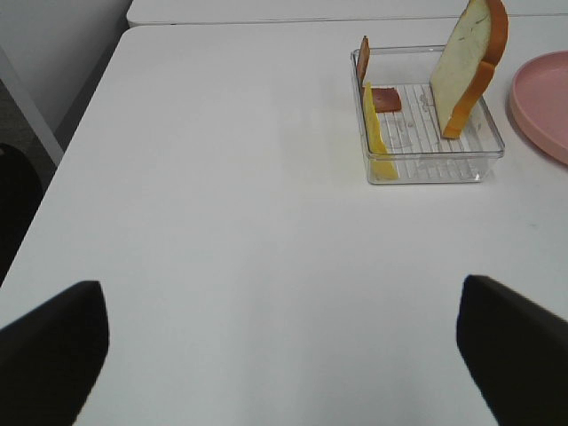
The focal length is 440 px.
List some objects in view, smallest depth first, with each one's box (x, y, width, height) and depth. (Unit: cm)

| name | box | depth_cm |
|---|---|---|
| bread slice | [430, 0, 79, 138] | 46.5 |
| brown meat piece | [357, 36, 13, 48] | 49.7 |
| clear plastic basket | [351, 46, 153, 139] | 49.7 |
| pink plate | [509, 51, 59, 113] | 54.5 |
| brown meat piece | [372, 88, 29, 25] | 54.9 |

